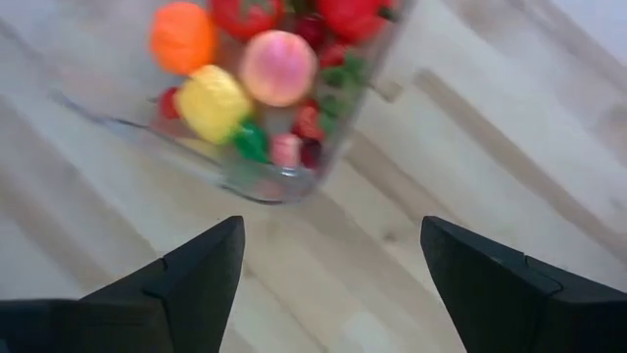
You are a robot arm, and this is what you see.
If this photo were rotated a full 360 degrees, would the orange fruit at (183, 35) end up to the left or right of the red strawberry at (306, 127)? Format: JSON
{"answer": "left"}
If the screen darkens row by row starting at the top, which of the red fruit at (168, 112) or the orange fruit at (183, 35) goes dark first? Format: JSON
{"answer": "the orange fruit"}
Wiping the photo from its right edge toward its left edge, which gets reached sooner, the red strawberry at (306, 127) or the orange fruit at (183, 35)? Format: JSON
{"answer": "the red strawberry"}
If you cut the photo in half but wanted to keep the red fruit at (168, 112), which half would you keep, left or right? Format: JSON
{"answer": "left"}
